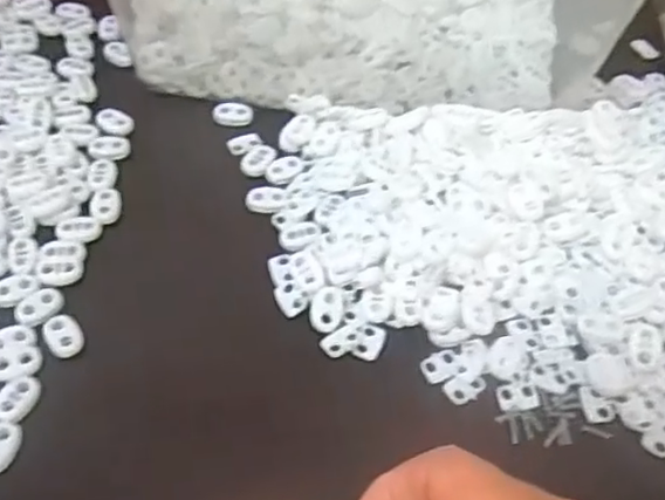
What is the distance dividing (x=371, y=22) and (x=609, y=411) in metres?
0.272

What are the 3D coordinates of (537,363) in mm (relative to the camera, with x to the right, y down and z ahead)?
(96, 53, 360)

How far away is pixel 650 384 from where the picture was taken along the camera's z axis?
1.168 ft

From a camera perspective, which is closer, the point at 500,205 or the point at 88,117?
the point at 500,205

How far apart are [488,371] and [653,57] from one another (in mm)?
287

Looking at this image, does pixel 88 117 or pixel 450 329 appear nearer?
pixel 450 329

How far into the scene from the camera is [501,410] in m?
0.345

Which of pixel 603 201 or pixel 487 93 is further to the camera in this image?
pixel 487 93

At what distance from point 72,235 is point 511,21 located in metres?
0.313

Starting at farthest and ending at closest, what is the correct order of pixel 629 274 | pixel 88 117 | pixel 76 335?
pixel 88 117, pixel 629 274, pixel 76 335

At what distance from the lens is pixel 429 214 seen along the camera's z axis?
1.274 ft

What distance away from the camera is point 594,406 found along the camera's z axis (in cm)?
34.9

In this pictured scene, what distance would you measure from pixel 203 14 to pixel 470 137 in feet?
0.568

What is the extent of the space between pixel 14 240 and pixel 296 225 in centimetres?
14.5

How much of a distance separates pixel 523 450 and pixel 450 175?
0.148m

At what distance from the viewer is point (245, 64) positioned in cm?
45.2

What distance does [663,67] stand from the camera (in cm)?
51.1

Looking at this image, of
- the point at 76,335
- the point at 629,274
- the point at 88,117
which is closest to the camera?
the point at 76,335

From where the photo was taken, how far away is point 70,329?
34.9cm

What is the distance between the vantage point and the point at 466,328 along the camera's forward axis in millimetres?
363

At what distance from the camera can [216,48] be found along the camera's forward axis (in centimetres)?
44.3

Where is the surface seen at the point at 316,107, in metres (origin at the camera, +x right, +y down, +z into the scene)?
(-0.009, -0.083, 0.443)

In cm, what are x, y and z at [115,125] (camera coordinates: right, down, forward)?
(-12.6, -7.2, 43.6)
